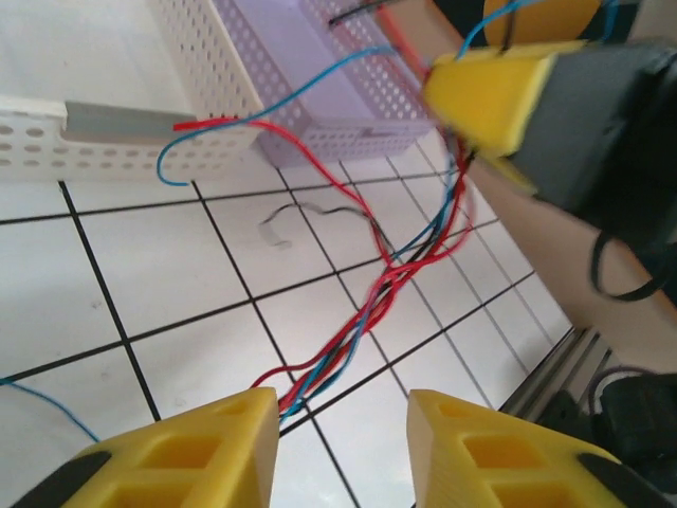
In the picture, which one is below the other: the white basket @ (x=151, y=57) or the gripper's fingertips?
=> The gripper's fingertips
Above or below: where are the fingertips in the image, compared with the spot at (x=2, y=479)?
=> Above
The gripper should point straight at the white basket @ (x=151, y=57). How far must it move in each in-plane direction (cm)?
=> Left 18.7 cm, then up 6.6 cm
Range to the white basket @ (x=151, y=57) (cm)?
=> Approximately 41.2 cm
